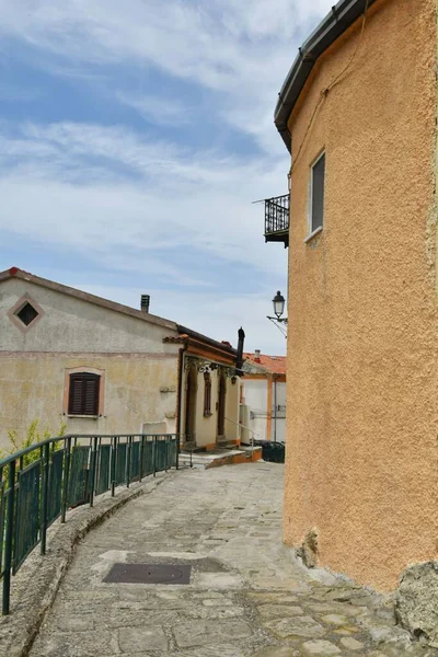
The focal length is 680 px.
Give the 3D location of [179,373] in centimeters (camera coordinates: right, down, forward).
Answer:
(-120, 137, 2033)

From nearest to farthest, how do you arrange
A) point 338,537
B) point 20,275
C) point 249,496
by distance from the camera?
point 338,537, point 249,496, point 20,275

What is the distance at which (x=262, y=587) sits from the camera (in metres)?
5.86

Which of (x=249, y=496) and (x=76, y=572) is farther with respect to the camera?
(x=249, y=496)

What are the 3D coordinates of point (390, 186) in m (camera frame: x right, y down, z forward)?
(1.35, -1.12, 5.34)

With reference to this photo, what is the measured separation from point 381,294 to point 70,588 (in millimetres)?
3529

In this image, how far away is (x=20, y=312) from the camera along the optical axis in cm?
2186

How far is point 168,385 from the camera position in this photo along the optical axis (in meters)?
20.3

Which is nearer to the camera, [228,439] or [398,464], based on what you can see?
[398,464]

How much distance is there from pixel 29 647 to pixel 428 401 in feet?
9.98

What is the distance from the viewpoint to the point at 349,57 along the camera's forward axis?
20.3 ft

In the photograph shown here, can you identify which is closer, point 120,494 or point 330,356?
point 330,356

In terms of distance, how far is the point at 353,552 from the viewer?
5633mm

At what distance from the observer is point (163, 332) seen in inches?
808

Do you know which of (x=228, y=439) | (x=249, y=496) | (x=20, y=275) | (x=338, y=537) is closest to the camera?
(x=338, y=537)

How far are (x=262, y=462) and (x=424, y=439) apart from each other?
20704 millimetres

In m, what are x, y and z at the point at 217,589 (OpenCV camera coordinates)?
(-0.01, 2.23, 5.78)

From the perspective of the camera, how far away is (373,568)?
528 centimetres

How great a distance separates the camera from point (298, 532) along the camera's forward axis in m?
7.20

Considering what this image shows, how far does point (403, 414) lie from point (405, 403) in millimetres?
86

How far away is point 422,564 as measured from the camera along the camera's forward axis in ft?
15.0

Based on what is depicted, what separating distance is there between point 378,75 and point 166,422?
15.7 m

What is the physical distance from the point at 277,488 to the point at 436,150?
11.1m
